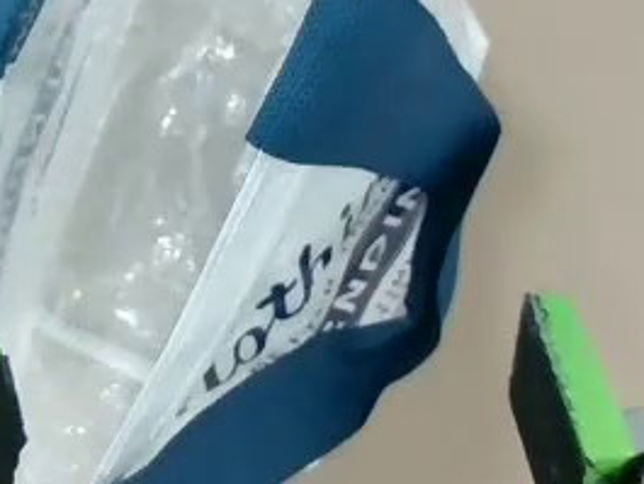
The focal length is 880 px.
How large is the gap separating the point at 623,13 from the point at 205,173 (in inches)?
9.04

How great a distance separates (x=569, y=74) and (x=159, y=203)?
0.720 feet

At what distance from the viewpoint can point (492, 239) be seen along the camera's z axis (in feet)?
1.45

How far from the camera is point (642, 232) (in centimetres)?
43.9

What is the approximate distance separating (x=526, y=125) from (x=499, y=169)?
0.03 meters

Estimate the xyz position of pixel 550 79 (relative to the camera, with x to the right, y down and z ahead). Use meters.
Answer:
(0.116, -0.079, 0.430)

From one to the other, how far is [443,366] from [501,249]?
2.62 inches

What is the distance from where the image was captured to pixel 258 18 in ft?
1.41

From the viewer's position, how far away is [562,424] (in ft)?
0.40

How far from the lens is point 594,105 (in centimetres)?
43.1

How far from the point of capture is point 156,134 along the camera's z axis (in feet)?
1.45

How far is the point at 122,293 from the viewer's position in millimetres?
454

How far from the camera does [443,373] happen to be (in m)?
0.46

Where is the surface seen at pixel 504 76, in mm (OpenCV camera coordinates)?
(92, -80, 430)

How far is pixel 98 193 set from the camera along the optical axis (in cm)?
44.9

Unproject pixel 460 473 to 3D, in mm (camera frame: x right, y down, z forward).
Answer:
(77, 124, 463)
